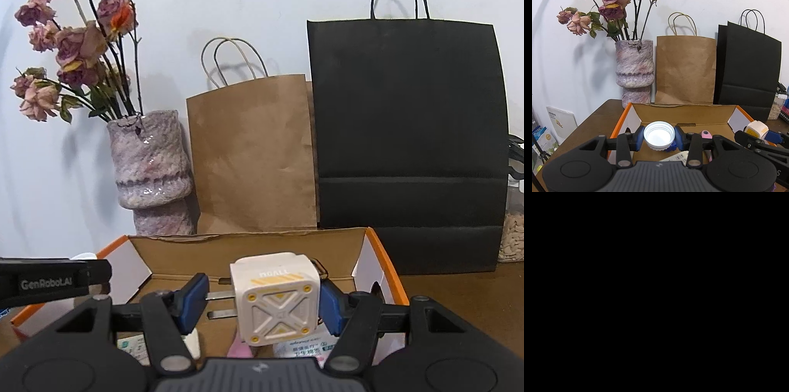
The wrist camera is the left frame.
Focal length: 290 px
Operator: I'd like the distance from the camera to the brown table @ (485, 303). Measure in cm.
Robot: 24.2 centimeters or so.
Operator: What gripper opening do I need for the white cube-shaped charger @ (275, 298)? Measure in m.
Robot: About 0.037 meters across.
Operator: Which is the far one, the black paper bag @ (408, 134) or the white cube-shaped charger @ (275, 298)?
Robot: The black paper bag is the more distant one.
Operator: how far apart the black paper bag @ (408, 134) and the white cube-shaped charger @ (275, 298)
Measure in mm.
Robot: It's about 275 millimeters.
